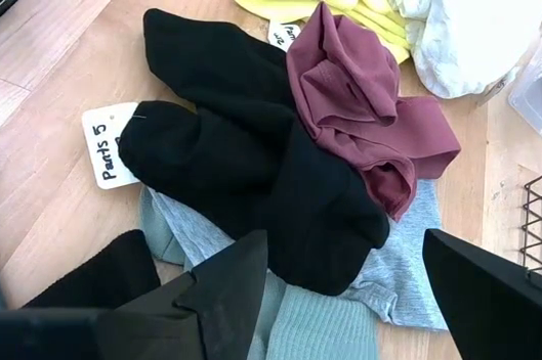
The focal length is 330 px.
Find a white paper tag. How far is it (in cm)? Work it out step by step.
Position in the image: (107, 119)
Edges: (108, 107), (124, 184)
Size in the image = sqrt((124 - 108)^2 + (184 - 107)^2) = 79 px
True size ≈ 5.0 cm
Depth = focal length * true size / size in the image = 330 * 5.0 / 79 = 20.9 cm
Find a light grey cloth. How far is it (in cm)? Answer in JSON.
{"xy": [390, 286], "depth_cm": 24.6}
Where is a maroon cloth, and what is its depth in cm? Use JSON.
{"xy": [364, 122], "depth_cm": 22.3}
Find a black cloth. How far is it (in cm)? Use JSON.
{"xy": [230, 158], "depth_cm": 17.1}
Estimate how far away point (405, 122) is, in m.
0.257
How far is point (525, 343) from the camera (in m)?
0.062
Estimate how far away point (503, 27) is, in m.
0.301
